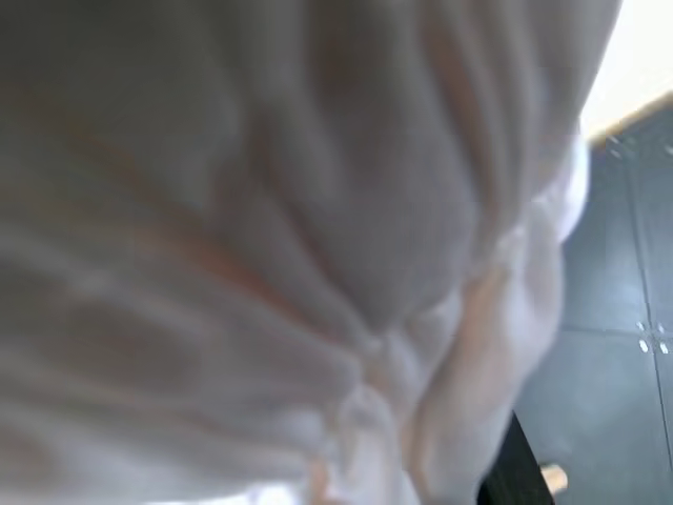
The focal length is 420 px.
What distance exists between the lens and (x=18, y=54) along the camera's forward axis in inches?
5.55
